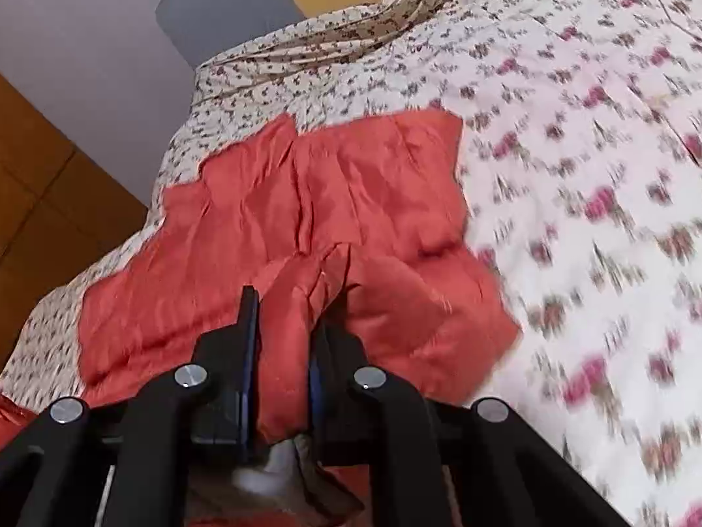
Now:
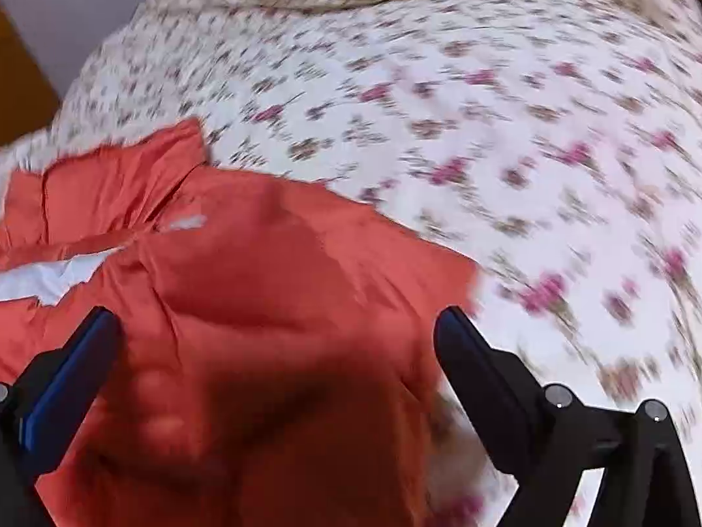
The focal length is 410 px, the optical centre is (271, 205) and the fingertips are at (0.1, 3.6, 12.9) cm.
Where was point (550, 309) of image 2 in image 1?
[610, 211]
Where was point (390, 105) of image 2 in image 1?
[446, 113]
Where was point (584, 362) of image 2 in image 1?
[644, 241]
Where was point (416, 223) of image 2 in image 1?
[495, 191]
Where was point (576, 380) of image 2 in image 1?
[643, 256]
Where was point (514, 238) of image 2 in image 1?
[566, 175]
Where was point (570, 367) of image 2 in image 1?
[635, 248]
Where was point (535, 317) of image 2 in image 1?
[599, 222]
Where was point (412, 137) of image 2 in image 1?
[471, 131]
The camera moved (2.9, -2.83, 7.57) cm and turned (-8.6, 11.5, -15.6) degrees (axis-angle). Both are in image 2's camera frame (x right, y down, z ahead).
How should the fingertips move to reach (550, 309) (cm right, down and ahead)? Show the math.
Match in image 1: (610, 211)
Lens distortion: too large to triangulate
Depth ≈ 17.3 cm
Right of the camera ≈ 14.7 cm
Down from the camera ≈ 5.5 cm
From the fingertips = (right, down, depth) - fingertips = (14.7, 5.5, 17.3) - (0.1, 3.6, 12.9) = (14.6, 1.9, 4.4) cm
Between the fingers? no
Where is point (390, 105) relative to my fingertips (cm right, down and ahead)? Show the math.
Match in image 1: (446, 113)
Lens distortion: too large to triangulate
Depth ≈ 33.2 cm
Right of the camera ≈ 10.1 cm
Down from the camera ≈ -8.5 cm
From the fingertips = (right, down, depth) - fingertips = (10.1, -8.5, 33.2) - (0.1, 3.6, 12.9) = (10.0, -12.1, 20.3) cm
Between the fingers? no
